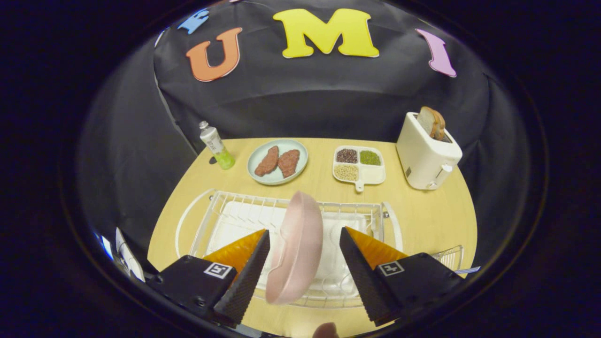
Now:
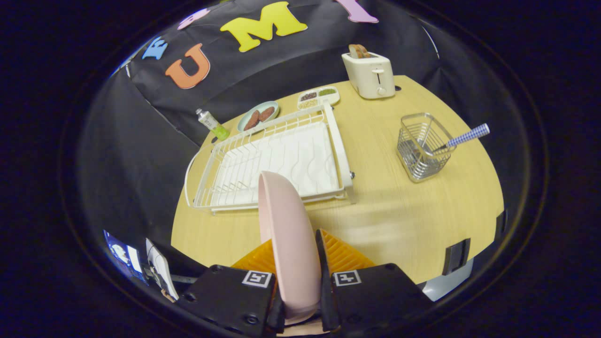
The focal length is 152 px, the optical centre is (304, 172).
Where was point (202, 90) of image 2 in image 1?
[217, 89]
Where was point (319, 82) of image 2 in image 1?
[359, 131]
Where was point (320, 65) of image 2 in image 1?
[370, 111]
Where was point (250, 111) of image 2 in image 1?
[268, 144]
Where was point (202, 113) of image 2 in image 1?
[207, 130]
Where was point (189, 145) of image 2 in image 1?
[183, 146]
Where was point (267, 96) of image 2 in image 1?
[291, 127]
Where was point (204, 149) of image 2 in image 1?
[199, 165]
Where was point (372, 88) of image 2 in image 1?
[425, 180]
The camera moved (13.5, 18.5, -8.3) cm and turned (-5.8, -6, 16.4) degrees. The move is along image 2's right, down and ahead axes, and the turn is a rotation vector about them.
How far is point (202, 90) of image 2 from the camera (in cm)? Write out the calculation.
Same point in image 1: (217, 89)
Lens distortion: too large to triangulate
Estimated depth: about 56.3 cm
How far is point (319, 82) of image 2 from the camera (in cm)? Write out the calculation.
Same point in image 1: (359, 131)
Lens distortion: too large to triangulate
Estimated depth: about 60.8 cm
